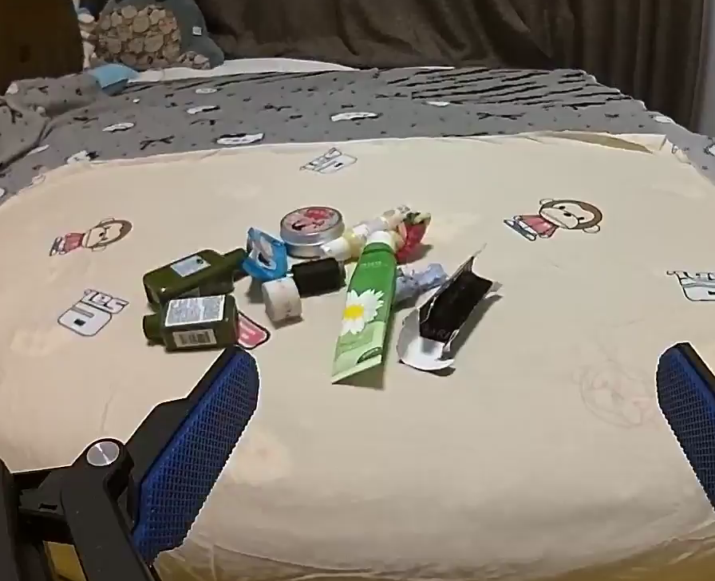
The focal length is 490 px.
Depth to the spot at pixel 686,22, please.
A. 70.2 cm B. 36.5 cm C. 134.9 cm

C

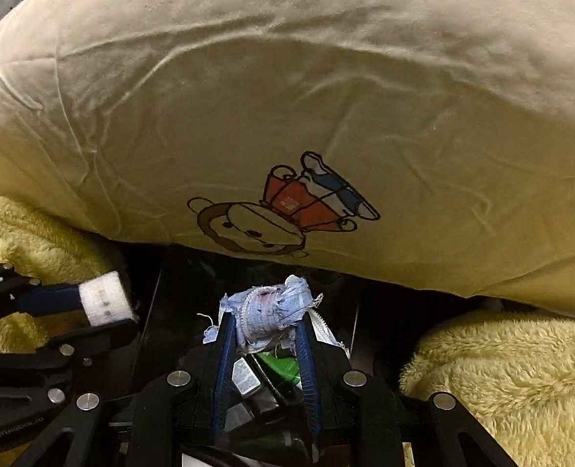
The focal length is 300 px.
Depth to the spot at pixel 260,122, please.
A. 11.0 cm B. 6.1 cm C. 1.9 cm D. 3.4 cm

A

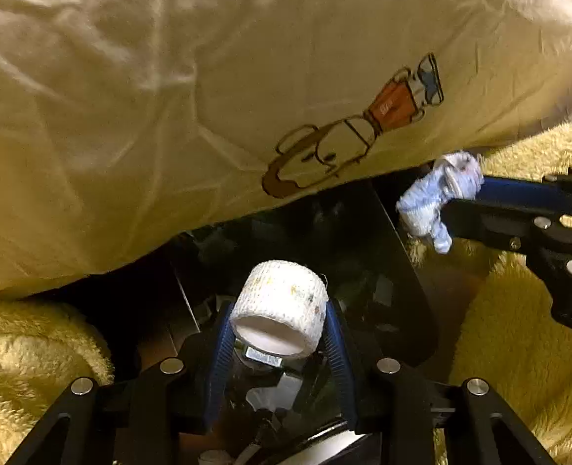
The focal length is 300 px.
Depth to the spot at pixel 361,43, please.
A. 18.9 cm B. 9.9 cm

B

